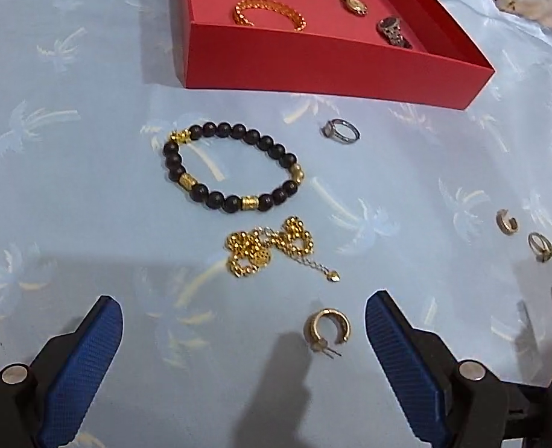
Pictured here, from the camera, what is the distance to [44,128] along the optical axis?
0.170 m

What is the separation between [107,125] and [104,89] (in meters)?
0.034

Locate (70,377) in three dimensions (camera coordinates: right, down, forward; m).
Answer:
(-0.047, 0.037, 0.072)

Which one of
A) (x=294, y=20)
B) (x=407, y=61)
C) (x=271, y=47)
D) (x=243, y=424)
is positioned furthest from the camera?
(x=294, y=20)

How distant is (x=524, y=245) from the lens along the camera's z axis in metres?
0.213

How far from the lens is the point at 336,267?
0.169 metres

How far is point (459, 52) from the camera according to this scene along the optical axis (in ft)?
0.917

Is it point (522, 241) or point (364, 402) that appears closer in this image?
point (364, 402)

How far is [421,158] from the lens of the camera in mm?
232

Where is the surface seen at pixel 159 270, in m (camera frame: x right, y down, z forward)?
(-0.047, 0.020, 0.147)

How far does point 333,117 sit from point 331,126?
1.5 centimetres

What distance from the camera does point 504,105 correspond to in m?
0.315

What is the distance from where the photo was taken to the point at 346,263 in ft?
0.563

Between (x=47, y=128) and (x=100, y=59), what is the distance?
2.88 inches

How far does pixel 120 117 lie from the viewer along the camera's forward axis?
18.8cm

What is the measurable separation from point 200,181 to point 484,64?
252 millimetres

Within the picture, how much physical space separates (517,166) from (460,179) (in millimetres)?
87

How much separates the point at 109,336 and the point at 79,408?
29 mm

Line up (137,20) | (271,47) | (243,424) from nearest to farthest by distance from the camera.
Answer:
1. (243,424)
2. (271,47)
3. (137,20)

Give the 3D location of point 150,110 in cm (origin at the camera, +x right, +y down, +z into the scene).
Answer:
(-7.1, -6.5, 19.6)

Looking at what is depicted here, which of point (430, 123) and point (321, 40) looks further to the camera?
point (430, 123)

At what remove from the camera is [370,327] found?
0.374ft

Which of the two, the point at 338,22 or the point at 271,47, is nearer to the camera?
the point at 271,47
